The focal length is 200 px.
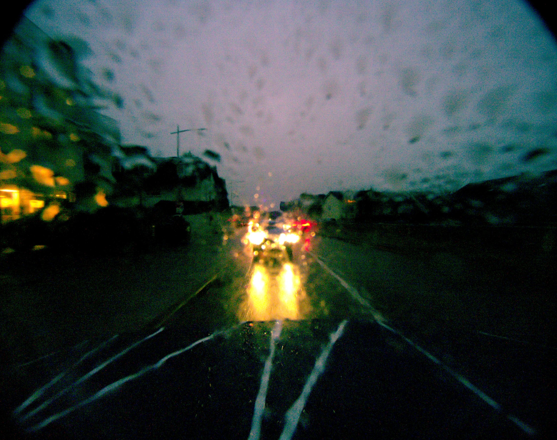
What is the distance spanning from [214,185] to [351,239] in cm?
2710

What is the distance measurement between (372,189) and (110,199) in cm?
4662

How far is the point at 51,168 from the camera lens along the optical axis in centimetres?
1034

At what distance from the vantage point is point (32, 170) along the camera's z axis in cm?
930

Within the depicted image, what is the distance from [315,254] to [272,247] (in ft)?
7.71

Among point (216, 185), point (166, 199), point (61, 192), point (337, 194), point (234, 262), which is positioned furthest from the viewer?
point (337, 194)

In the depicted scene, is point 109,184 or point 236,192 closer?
point 109,184

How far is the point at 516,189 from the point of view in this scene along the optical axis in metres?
28.0

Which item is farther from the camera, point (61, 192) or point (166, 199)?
point (166, 199)

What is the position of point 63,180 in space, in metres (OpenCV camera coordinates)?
(-11.89, -2.29, 10.76)

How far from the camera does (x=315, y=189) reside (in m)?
75.4

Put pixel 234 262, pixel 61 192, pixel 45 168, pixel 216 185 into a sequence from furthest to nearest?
1. pixel 216 185
2. pixel 61 192
3. pixel 45 168
4. pixel 234 262

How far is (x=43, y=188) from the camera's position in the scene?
9766mm

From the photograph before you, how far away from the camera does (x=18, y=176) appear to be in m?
8.81

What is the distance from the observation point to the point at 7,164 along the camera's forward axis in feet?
27.6

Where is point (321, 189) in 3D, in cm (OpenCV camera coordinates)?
(1644, -1301, 7709)

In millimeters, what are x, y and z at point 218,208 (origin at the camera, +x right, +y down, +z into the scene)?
(-6846, -1505, 22048)

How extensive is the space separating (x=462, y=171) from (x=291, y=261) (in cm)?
2050

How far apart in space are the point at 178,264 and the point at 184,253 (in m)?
2.57

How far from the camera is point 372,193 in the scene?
1812 inches

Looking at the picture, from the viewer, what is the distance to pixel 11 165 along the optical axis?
8555 millimetres

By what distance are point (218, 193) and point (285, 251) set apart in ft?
99.1
